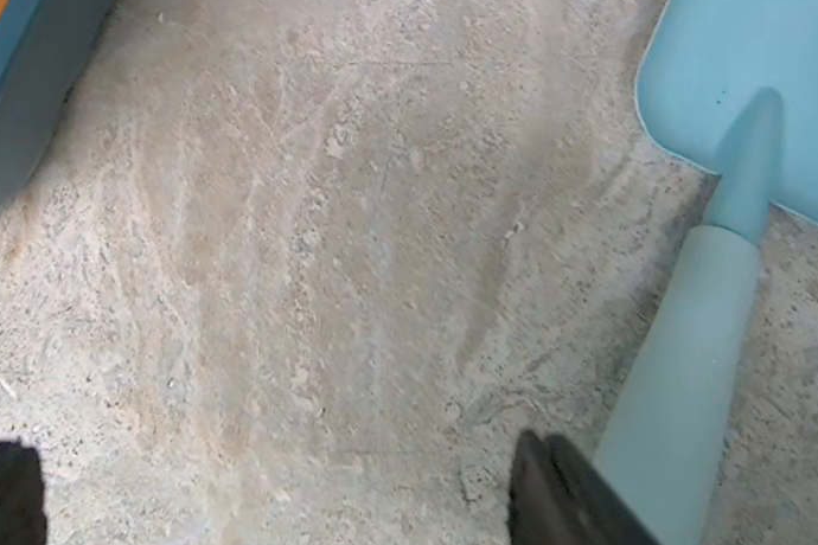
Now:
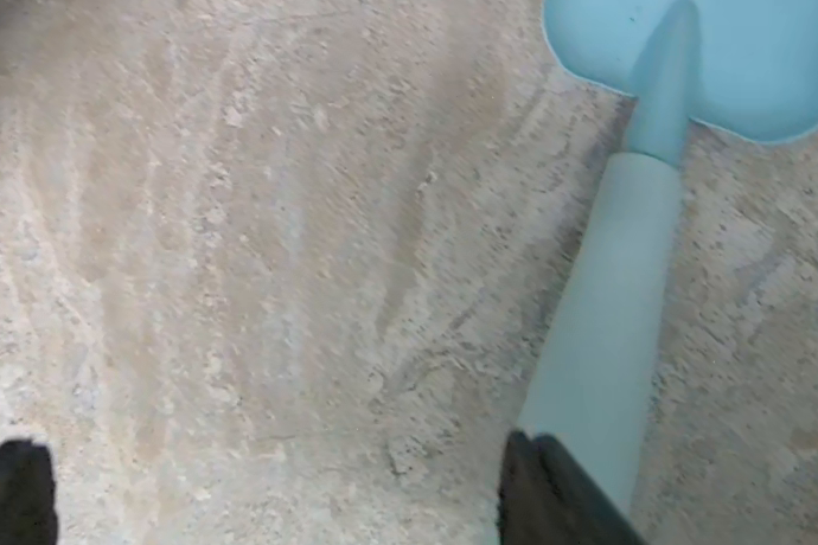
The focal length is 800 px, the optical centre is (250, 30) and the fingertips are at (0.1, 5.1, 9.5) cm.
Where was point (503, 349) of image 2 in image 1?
[575, 396]
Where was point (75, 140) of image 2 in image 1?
[185, 152]
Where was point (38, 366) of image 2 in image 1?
[136, 356]
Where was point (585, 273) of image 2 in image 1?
[660, 335]
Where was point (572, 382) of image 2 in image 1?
[641, 435]
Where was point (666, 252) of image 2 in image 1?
[741, 325]
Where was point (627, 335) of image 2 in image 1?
[698, 399]
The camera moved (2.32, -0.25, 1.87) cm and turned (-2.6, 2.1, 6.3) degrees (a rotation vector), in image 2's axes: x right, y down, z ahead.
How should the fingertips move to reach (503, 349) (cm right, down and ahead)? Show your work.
Match in image 1: (575, 396)
Lens distortion: small
With the camera's turn undone = (575, 396) rotated by (2.6, -2.1, -6.3) degrees = (571, 313)
Disparity in x = 571 - 503 = 68 px
Pixels from centre = 571 - 250 = 321 px
Depth = (focal length * move right - pixels from centre * move ahead) / disparity = (800 * 2.32 - 321 * 1.87) / 68 = (1856 - 600.27) / 68 = 1255.73 / 68 = 18.5 cm
Right of the camera: about 5.8 cm
Down from the camera: about 6.9 cm
From the fingertips = (right, down, depth) - fingertips = (5.8, 6.9, 18.5) - (0.1, 5.1, 9.5) = (5.7, 1.8, 9.0) cm
If I closed now, would that point be between the fingertips? no
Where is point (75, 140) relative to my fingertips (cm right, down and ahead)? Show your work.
Match in image 1: (185, 152)
Lens distortion: small
With the camera's turn undone = (185, 152) rotated by (2.6, -2.1, -6.3) degrees = (168, 123)
Disparity in x = 168 - 75 = 93 px
Pixels from centre = 168 - 250 = -82 px
Depth = (focal length * move right - pixels from centre * move ahead) / disparity = (800 * 2.32 - (-82) * 1.87) / 93 = (1856 - (-153.34)) / 93 = 2009.34 / 93 = 21.6 cm
Right of the camera: about -4.8 cm
Down from the camera: about 2.8 cm
From the fingertips = (right, down, depth) - fingertips = (-4.8, 2.8, 21.6) - (0.1, 5.1, 9.5) = (-4.9, -2.3, 12.1) cm
If I closed now, would that point be between the fingertips? no
